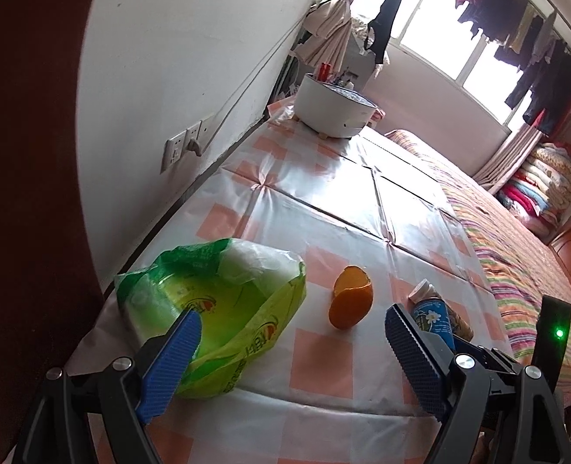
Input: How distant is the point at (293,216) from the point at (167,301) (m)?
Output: 0.210 m
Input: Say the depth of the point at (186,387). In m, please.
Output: 0.117 m
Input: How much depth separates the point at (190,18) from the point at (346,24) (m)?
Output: 0.889 m
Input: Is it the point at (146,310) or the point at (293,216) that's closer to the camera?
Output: the point at (146,310)
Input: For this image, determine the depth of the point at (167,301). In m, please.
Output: 0.147 m
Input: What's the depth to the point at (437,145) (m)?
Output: 2.416 m
